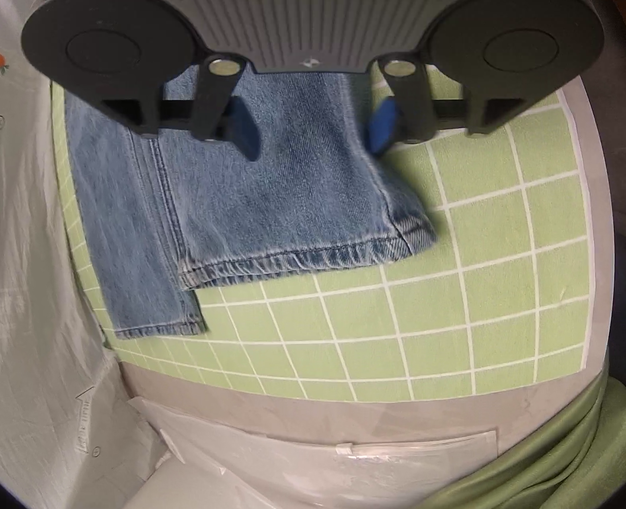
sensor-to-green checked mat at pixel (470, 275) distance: 15.9 cm
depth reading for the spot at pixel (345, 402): 23.1 cm
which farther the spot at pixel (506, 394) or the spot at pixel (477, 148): the spot at pixel (506, 394)
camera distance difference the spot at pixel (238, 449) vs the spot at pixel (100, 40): 30.0 cm
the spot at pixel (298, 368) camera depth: 23.9 cm
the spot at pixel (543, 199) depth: 12.7 cm
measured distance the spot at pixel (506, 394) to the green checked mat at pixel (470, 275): 10.7 cm
